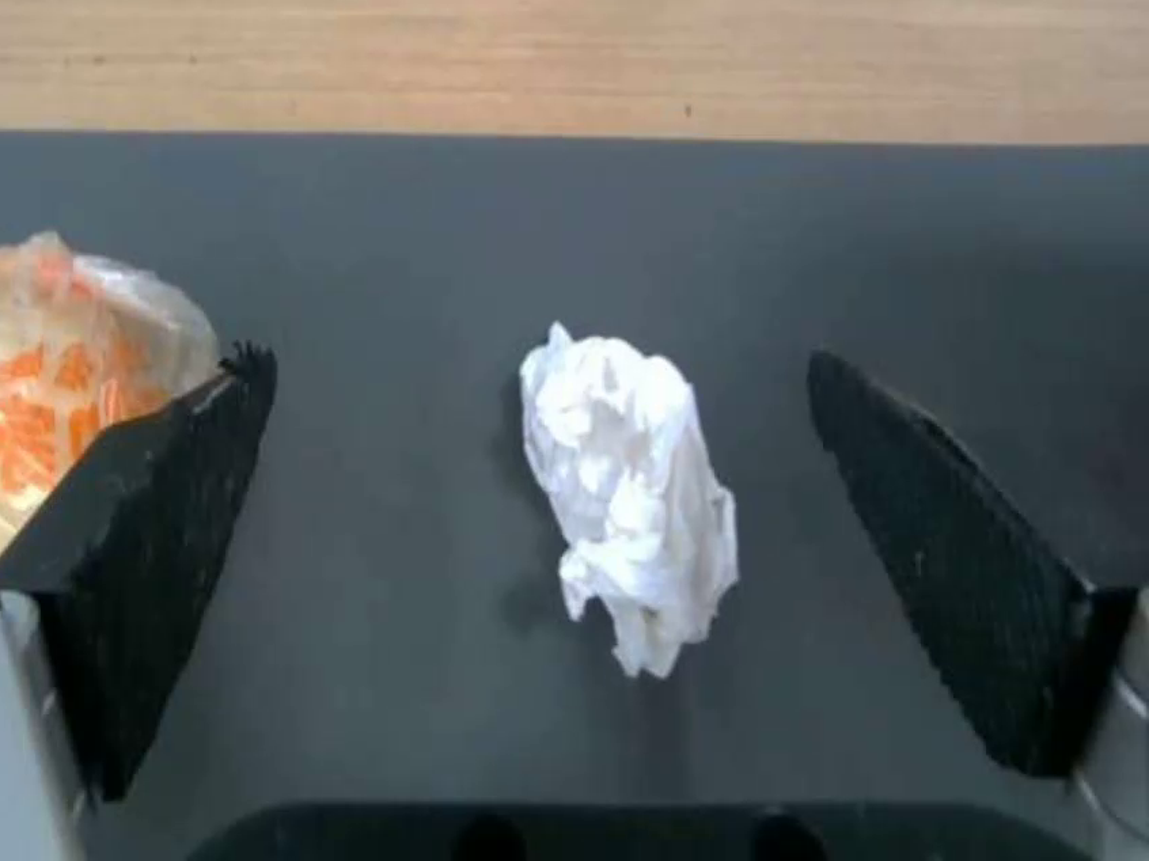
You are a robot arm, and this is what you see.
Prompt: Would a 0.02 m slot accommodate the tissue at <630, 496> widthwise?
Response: No

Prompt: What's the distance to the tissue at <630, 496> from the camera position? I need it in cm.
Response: Roughly 13.8 cm

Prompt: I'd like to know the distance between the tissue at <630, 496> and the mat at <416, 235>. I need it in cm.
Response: Roughly 11.6 cm

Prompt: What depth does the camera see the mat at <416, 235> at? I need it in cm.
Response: Roughly 22.5 cm

